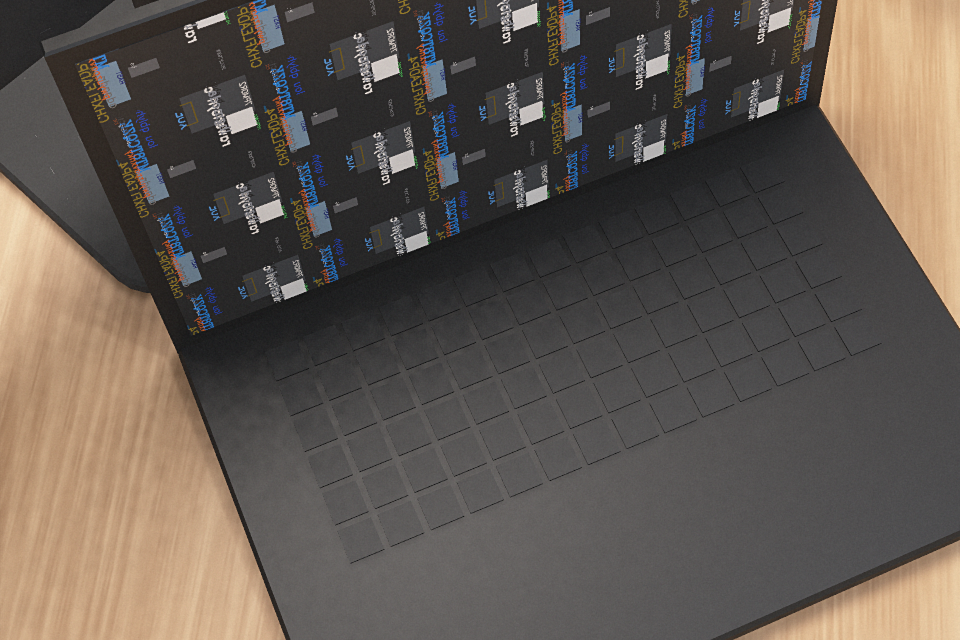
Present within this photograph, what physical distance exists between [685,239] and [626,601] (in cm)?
18.0

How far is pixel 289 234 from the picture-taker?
2.307 ft

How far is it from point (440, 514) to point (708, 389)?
0.135 metres

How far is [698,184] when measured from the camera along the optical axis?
2.530 ft

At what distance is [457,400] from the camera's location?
2.375 feet

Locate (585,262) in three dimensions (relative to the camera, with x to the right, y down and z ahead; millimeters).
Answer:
(50, -27, 755)

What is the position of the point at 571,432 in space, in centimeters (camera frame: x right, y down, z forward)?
(4.1, 5.1, 71.7)

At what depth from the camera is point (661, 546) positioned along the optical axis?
2.269ft

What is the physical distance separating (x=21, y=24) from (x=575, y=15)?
0.239 m

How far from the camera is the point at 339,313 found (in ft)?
2.449

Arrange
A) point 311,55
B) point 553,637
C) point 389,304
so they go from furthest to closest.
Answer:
point 389,304 → point 553,637 → point 311,55

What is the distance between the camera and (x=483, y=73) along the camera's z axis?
66.9 cm

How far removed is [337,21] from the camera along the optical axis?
610 millimetres

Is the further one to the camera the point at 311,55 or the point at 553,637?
the point at 553,637

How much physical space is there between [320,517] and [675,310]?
190mm

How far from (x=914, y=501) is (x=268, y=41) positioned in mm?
342

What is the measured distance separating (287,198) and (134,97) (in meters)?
0.101

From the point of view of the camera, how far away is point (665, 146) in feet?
2.514

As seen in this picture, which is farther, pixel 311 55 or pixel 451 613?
pixel 451 613

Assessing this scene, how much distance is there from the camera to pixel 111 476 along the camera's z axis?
28.58 inches

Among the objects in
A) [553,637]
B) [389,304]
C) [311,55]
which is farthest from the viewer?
[389,304]

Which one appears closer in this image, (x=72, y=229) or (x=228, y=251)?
(x=228, y=251)

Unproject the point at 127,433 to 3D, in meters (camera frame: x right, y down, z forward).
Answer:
(-0.163, 0.053, 0.735)
